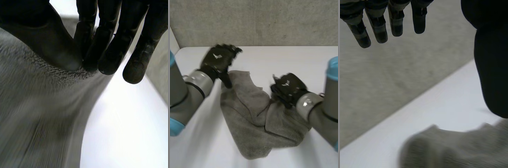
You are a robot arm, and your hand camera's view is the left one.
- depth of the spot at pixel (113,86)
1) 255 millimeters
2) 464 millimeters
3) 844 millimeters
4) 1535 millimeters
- 2) 464 millimeters
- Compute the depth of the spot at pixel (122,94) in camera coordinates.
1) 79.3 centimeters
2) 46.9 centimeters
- 2) 46.9 centimeters
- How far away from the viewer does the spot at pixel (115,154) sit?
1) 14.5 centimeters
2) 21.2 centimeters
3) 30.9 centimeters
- 3) 30.9 centimeters
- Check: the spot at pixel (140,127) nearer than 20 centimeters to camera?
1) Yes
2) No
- 2) No
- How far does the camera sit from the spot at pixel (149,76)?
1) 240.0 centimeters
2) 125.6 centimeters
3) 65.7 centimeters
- 3) 65.7 centimeters
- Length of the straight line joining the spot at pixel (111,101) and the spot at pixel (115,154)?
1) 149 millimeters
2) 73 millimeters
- 1) 149 millimeters
